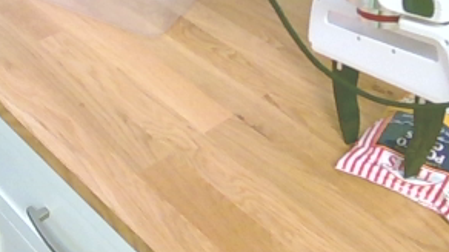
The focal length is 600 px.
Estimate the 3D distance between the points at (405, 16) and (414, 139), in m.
0.125
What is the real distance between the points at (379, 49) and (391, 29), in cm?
2.5
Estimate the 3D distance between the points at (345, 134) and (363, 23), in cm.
13.8
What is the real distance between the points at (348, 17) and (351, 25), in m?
0.008
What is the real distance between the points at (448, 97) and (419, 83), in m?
0.031
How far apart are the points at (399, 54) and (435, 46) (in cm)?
4.1
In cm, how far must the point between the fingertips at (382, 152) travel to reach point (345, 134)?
4.5
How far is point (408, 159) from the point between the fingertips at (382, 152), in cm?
4.8
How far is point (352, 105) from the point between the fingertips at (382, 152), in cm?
5.8
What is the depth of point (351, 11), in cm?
59.4
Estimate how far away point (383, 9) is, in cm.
52.9
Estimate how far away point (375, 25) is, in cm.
57.1
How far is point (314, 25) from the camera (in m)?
0.652
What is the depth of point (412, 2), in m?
0.502
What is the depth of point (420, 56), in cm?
52.7
